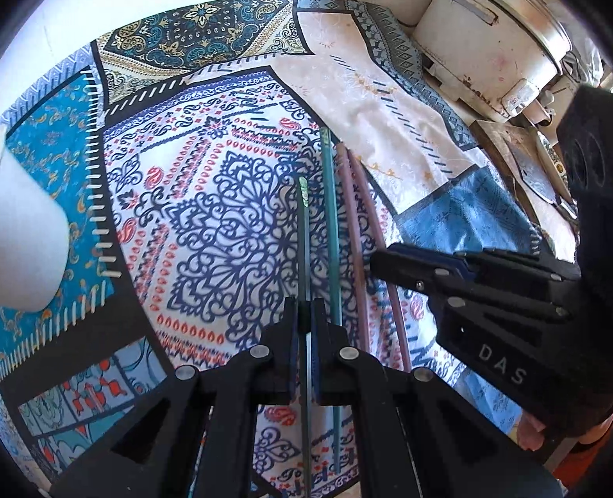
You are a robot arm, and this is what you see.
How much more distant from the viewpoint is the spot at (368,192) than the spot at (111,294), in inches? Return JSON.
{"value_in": 2}
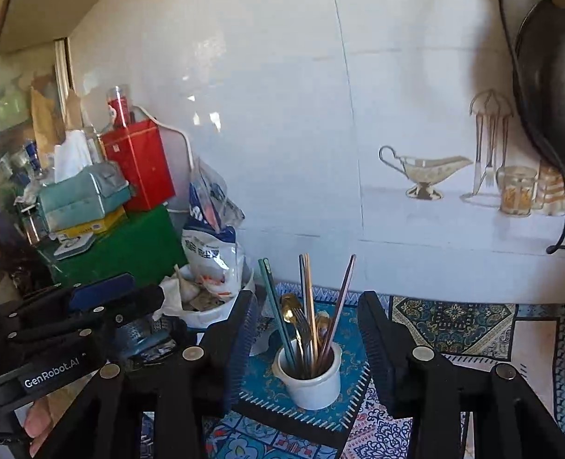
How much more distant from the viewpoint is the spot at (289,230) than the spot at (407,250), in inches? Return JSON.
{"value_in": 4}
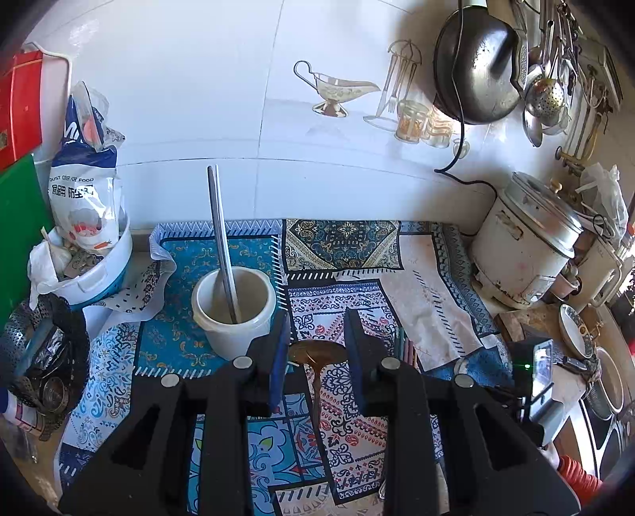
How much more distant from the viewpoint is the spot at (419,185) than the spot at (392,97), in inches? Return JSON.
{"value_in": 5}
